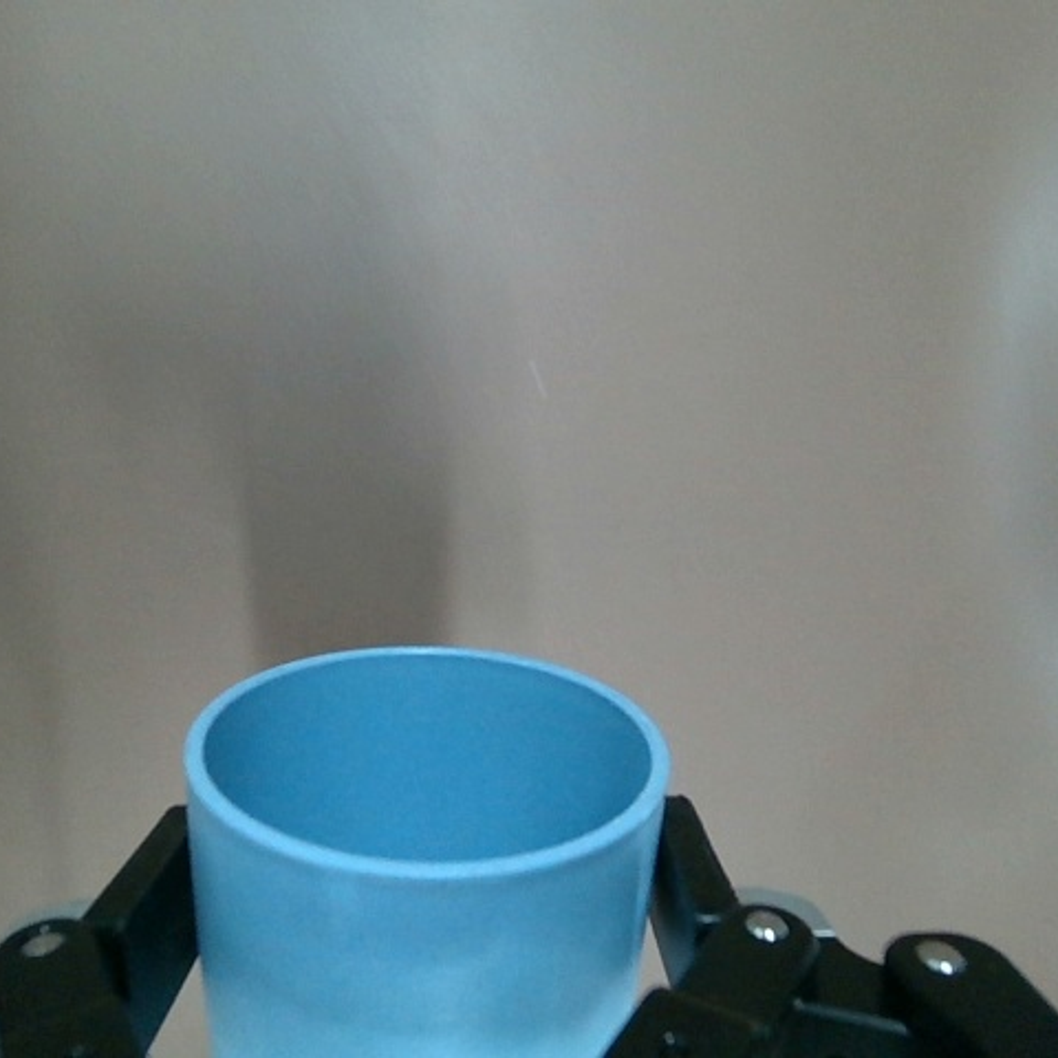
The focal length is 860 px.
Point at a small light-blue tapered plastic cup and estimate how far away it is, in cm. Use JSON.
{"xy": [426, 821], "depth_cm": 18.1}
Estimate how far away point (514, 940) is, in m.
0.114
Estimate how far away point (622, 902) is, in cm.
12.5
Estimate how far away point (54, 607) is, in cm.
30.4
